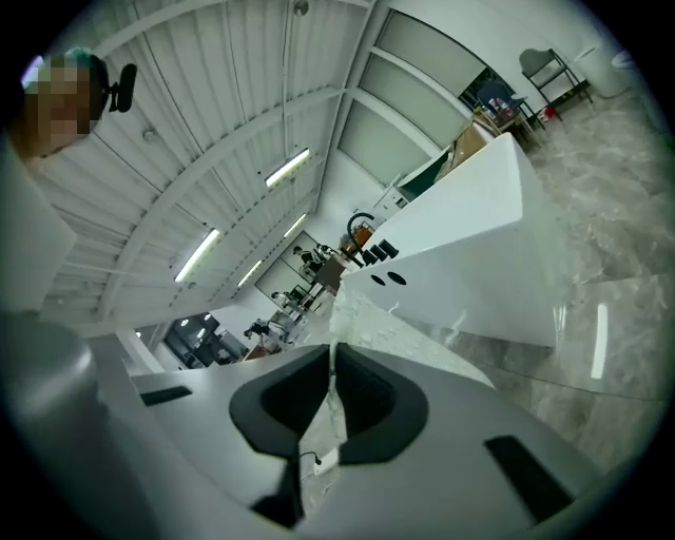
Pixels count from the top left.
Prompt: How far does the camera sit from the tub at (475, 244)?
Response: The depth is 12.5 inches.

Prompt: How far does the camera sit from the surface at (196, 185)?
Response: The depth is 67.9 inches.

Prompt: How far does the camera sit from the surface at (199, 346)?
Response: The depth is 221.9 inches.

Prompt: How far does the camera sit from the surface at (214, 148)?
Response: The depth is 59.4 inches.

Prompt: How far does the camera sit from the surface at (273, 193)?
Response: The depth is 141.2 inches.

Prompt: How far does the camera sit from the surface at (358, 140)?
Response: The depth is 128.8 inches.

